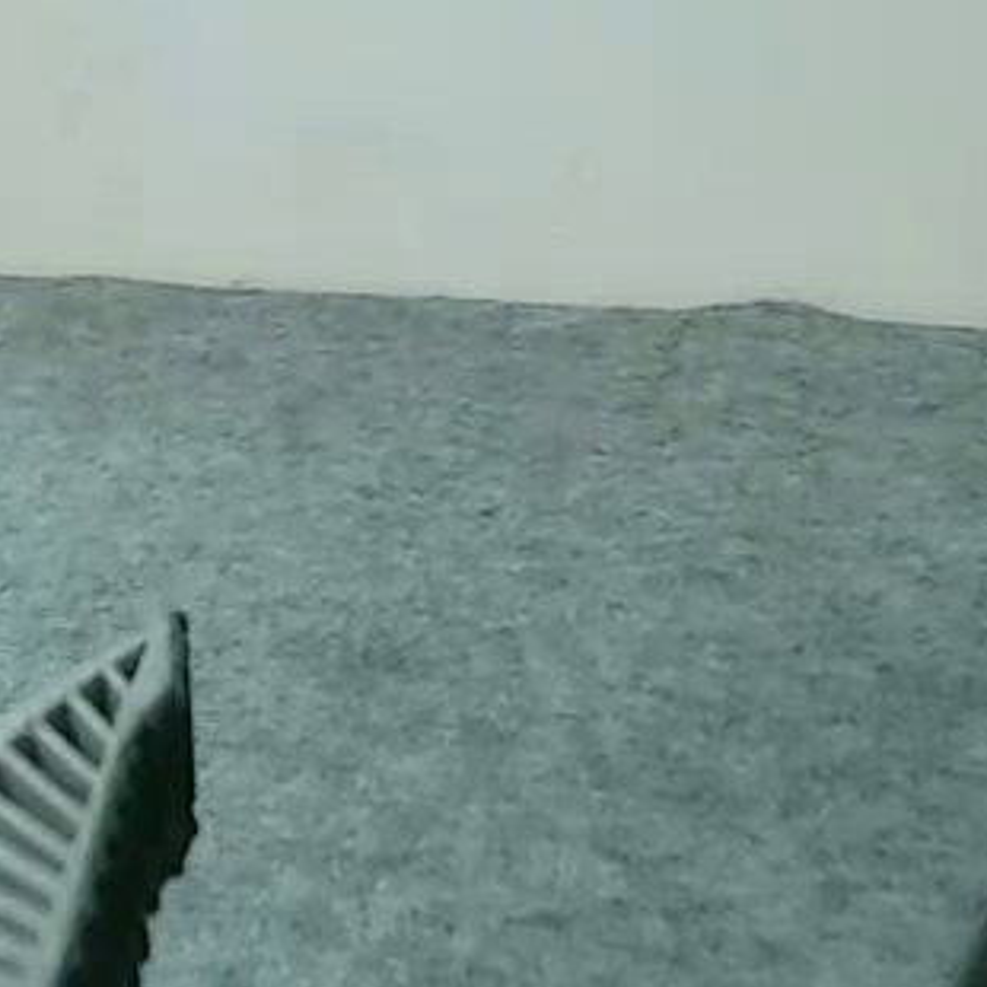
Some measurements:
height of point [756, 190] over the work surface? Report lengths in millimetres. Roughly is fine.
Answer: About 41 mm
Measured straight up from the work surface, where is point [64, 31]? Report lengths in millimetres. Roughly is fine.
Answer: About 96 mm
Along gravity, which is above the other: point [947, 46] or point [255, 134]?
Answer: Point [947, 46]
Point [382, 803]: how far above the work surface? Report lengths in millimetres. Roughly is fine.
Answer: About 0 mm
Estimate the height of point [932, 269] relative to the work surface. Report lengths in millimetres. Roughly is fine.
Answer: About 16 mm
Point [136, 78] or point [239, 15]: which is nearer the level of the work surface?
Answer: Point [136, 78]
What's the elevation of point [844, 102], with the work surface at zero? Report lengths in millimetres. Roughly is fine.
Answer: About 69 mm
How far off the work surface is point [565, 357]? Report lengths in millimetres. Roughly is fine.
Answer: About 0 mm
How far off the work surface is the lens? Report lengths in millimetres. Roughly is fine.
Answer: About 219 mm
